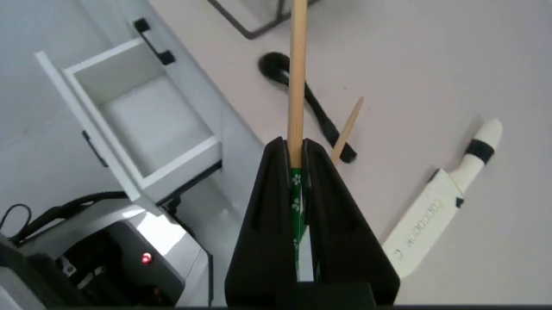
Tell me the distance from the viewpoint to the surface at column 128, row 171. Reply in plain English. Looking through the camera, the surface at column 128, row 171 is about 552 millimeters away.
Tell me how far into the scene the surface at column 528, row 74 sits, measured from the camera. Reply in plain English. The surface at column 528, row 74 lies at roughly 448 millimeters from the camera.
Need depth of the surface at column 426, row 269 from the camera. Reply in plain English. Seen from the camera, the surface at column 426, row 269 lies at a depth of 315 millimeters.
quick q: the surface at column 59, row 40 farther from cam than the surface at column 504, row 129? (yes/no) yes
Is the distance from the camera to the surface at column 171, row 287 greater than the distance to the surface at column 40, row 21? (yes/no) no
